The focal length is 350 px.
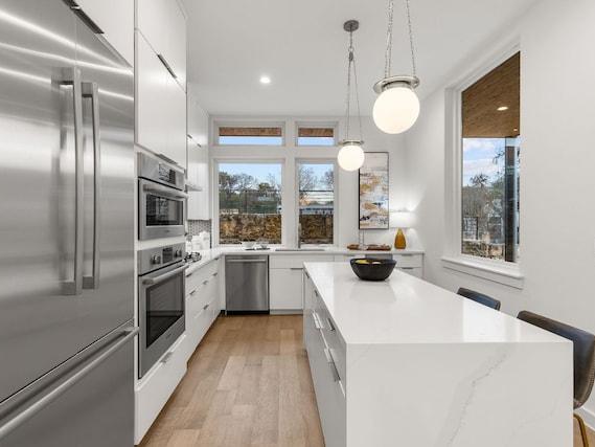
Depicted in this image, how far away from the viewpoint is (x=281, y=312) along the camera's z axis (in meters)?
4.95

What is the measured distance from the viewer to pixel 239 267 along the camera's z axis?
485 cm

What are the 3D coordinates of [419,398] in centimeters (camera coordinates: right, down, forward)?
(41, 59, 118)

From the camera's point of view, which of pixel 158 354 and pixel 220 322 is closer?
pixel 158 354

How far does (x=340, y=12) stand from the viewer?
276 centimetres

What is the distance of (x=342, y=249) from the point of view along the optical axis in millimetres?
5107

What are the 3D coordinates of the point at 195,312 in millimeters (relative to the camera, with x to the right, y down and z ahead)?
(-954, 827, 3251)

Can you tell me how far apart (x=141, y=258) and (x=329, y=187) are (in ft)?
13.3

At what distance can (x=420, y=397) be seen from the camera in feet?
3.88

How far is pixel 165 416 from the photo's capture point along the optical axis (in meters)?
2.30

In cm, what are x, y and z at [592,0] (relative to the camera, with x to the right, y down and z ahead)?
(184, -139, 222)

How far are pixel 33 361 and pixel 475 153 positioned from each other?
13.3 ft

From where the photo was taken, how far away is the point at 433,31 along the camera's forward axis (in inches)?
121

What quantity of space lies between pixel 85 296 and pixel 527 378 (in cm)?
155

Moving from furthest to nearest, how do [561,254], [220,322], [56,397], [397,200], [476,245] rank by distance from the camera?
1. [397,200]
2. [220,322]
3. [476,245]
4. [561,254]
5. [56,397]

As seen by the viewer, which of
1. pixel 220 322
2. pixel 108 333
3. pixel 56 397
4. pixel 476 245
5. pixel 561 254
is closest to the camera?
pixel 56 397

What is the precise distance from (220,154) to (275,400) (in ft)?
12.5

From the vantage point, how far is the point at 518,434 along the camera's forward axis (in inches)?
47.0

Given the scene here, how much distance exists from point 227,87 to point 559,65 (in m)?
3.25

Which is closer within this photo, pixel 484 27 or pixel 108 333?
pixel 108 333

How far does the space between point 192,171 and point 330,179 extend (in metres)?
2.28

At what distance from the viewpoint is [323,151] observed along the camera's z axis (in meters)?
5.46
